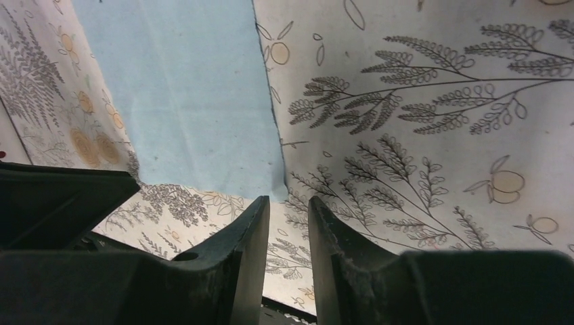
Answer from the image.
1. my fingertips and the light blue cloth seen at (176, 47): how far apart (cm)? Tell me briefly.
9.9 cm.
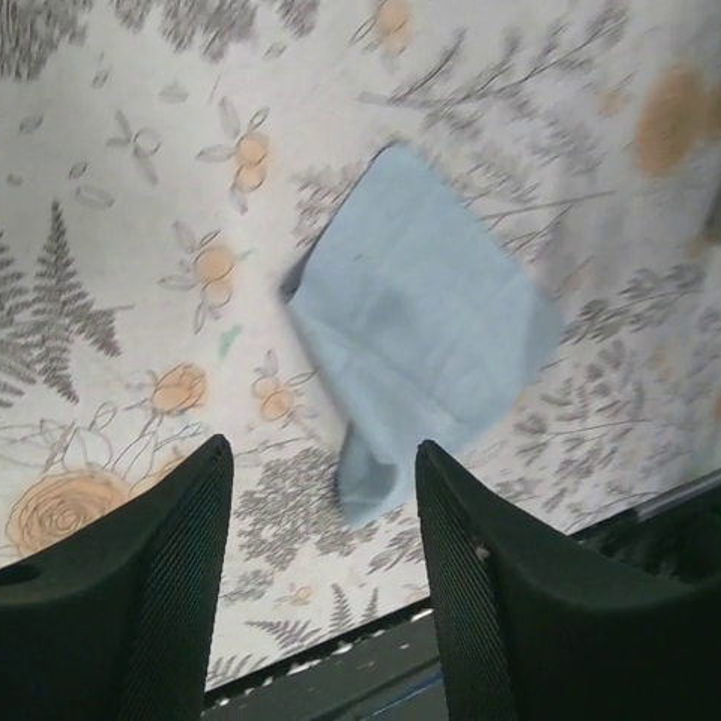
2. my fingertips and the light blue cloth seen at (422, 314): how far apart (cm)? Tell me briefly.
11.9 cm.
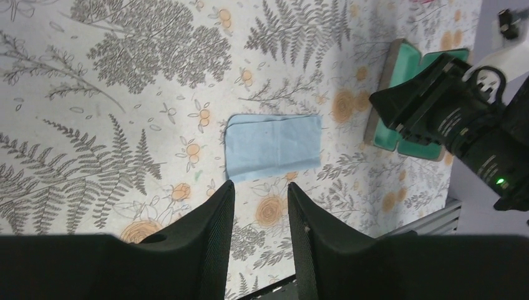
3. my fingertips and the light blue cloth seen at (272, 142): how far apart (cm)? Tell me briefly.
16.3 cm.
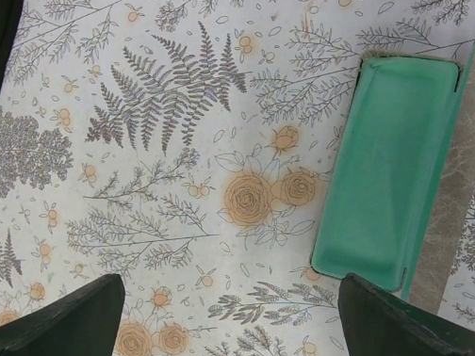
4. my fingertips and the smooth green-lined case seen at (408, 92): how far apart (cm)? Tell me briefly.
20.5 cm.
